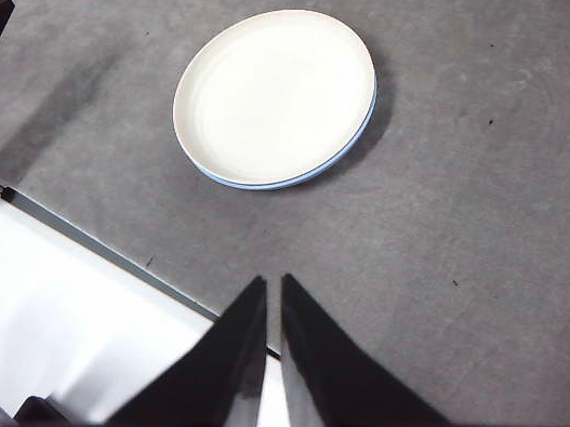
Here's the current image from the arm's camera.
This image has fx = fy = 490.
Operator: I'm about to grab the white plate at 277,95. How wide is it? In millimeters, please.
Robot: 202 mm
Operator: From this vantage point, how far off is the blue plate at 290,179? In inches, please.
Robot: 16.9 in
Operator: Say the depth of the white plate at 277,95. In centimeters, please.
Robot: 50.1 cm
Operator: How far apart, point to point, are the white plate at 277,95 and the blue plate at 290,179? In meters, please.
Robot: 0.113 m
